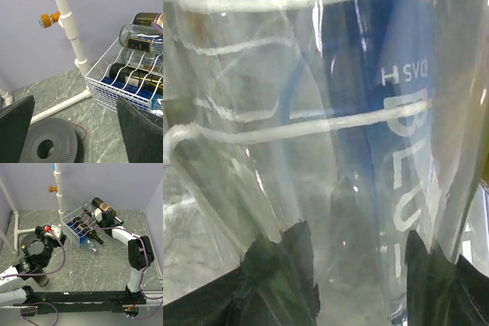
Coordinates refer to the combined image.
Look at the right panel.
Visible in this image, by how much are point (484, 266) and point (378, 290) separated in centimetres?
24.5

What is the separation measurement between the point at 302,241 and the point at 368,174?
0.080 feet

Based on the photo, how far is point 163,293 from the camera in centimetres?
21.8

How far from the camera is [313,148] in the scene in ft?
0.376

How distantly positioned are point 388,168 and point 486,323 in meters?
0.049

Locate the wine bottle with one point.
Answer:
(348, 98)

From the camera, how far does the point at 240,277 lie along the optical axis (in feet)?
0.346

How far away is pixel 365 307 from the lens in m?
0.115

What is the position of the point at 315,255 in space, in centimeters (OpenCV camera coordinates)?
(-0.2, 2.4, 11.6)

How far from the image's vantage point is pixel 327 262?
0.115 metres

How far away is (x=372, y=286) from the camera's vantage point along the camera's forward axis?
0.114 meters

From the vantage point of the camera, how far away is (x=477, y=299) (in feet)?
0.282

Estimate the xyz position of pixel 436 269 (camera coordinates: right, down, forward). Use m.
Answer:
(0.029, 0.028, 0.112)

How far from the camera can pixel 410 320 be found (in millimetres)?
114
